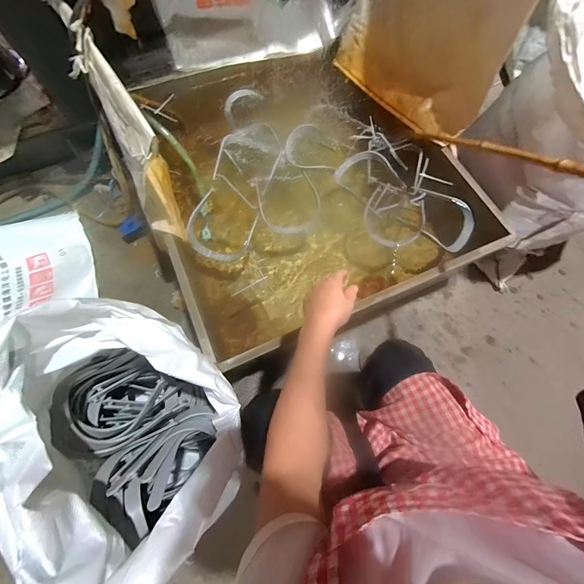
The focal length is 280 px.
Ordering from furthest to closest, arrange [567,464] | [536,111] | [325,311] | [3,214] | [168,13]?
[3,214] > [168,13] > [567,464] > [536,111] > [325,311]

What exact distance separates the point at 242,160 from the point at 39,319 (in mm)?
666

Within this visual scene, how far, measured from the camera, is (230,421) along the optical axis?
1.441 feet

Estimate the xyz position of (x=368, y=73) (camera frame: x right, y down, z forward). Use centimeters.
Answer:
(25.9, -73.6, 93.8)

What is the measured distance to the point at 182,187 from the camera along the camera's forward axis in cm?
86.2

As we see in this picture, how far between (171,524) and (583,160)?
1016mm

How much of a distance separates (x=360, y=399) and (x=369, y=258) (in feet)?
1.589

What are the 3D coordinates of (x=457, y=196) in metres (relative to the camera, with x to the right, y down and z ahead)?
(0.476, -0.274, 0.801)

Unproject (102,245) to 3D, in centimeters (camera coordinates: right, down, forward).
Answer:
(-64.1, -15.7, 94.0)

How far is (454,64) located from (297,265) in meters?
0.737

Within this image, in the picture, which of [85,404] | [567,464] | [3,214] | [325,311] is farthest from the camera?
[3,214]

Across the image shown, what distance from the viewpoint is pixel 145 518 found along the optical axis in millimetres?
460

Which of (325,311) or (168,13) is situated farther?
(168,13)

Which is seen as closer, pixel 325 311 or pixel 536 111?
pixel 325 311

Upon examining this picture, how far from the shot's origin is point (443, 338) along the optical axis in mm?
906

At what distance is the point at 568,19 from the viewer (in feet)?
1.805

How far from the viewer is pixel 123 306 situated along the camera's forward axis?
42.5 centimetres

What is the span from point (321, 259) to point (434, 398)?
21.31 inches

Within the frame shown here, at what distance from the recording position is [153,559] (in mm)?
351

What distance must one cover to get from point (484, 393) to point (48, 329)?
1.069 metres

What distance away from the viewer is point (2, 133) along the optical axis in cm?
86.9

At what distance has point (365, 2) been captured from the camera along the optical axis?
2.747ft
